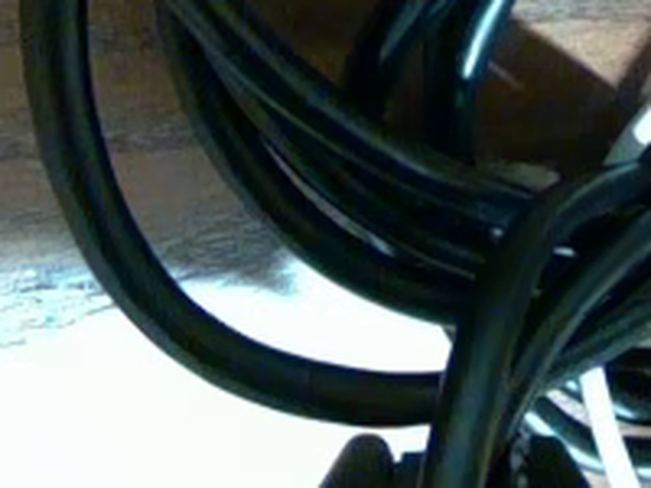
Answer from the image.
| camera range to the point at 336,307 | 11.4 cm |
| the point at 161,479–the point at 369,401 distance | 2.9 cm |
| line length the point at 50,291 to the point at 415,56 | 4.1 cm |
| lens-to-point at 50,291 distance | 10.5 cm |
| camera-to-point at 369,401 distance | 10.5 cm |
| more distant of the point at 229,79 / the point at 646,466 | the point at 646,466 |
